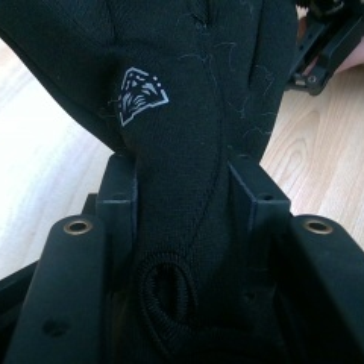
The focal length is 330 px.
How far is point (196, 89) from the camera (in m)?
0.099
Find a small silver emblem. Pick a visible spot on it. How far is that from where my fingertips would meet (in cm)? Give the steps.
Where the fingertips would meet: pixel (186, 201), depth ≈ 11.2 cm
Small silver emblem: pixel (138, 94), depth ≈ 10.0 cm
Ahead = object depth - fingertip depth = 10.0 - 11.2 = -1.2 cm
Right of the fingertips ≈ -1.6 cm
Down from the fingertips ≈ -3.3 cm
Straight-line distance = sqrt(ahead^2 + right^2 + down^2) = sqrt((-1.2)^2 + (-1.6)^2 + (-3.3)^2) = 3.9 cm
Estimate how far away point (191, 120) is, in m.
0.096
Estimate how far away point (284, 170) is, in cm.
27.7
